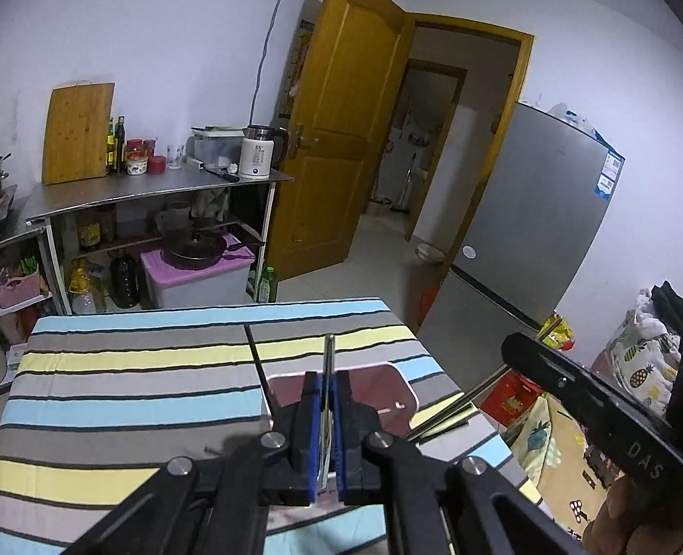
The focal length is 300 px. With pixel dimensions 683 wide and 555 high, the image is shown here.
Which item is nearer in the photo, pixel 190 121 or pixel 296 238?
pixel 190 121

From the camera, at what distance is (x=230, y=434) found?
1.045 ft

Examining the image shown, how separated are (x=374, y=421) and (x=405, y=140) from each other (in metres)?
4.166

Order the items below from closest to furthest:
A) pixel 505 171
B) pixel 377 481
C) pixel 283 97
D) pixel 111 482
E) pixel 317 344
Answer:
pixel 377 481 < pixel 111 482 < pixel 317 344 < pixel 505 171 < pixel 283 97

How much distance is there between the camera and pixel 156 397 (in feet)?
1.057

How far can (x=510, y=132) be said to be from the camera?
0.931 metres

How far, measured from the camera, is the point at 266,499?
59 mm

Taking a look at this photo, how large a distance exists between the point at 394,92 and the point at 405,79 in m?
1.663

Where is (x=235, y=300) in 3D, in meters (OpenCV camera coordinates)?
(-0.552, 0.113, 1.501)

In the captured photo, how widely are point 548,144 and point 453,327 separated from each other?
2.921 ft

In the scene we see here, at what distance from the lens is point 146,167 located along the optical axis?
1102 millimetres

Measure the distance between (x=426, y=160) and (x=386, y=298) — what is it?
2.661m

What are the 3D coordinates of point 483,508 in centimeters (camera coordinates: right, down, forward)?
(3.2, 4.8, 4.5)

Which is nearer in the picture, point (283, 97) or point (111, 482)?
point (111, 482)

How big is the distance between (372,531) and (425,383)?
10.77 inches

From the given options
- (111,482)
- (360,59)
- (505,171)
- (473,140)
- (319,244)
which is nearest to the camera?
(111,482)

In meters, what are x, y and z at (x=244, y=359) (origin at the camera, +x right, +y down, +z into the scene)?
(-0.149, 0.126, 0.435)

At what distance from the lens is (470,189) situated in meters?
2.663

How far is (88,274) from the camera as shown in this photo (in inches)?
42.01

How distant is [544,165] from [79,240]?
1913 mm

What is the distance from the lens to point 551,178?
34.39 inches

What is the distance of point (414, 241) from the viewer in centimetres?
326.7
